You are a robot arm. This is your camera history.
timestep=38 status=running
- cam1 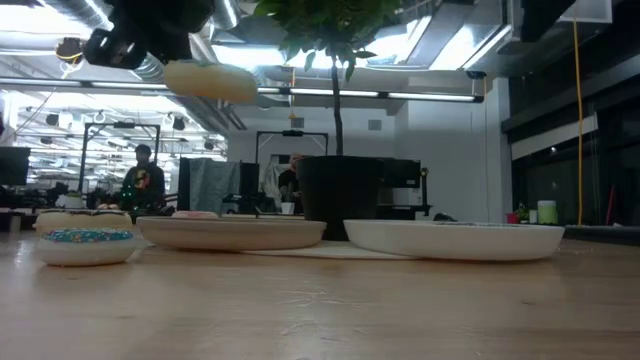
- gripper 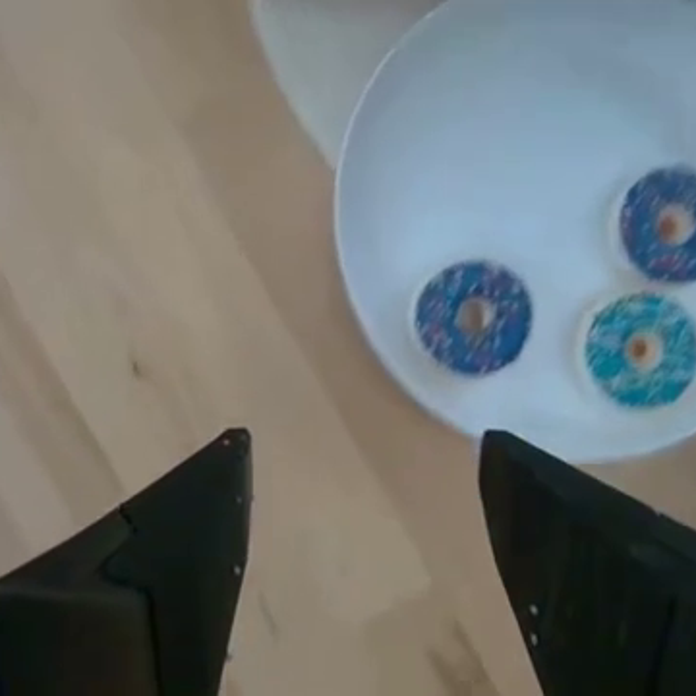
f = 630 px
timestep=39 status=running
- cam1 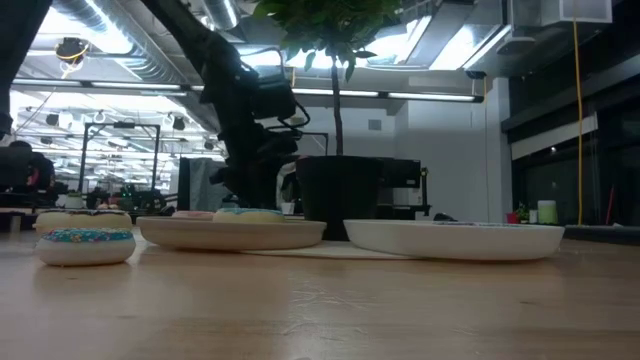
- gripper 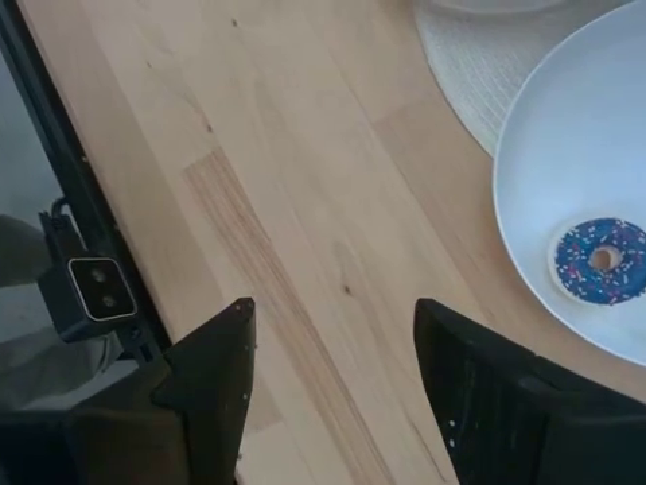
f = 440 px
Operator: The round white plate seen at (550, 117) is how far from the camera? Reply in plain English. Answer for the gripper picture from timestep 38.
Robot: The round white plate seen at (550, 117) lies at roughly 26.5 centimeters from the camera.
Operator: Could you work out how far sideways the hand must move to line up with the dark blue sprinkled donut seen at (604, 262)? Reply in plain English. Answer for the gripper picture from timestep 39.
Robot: I need to move sideways to line up with the dark blue sprinkled donut seen at (604, 262), and the move is 14.7 centimeters to the right.
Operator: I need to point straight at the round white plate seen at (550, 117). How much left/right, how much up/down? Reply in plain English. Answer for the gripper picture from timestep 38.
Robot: Before approaching the round white plate seen at (550, 117), the arm must first move 8.8 centimeters to the right and 5.4 centimeters up.
